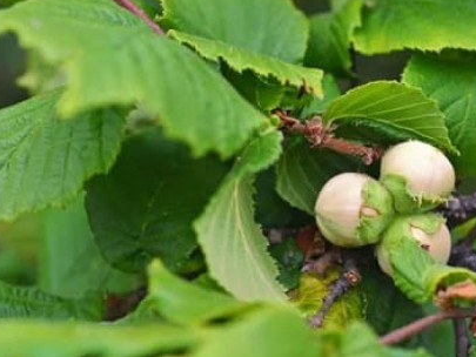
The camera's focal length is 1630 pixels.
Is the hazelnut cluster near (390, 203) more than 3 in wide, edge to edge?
no

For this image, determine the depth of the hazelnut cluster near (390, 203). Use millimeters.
The camera is 363 mm from the hazelnut cluster near (390, 203).

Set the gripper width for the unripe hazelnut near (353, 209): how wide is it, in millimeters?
roughly 16 mm

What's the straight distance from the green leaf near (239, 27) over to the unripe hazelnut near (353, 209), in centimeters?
Roughly 7.0 cm in a straight line.

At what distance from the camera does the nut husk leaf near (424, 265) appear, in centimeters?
34.6 cm from the camera.

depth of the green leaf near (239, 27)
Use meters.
It's 0.404 m away.

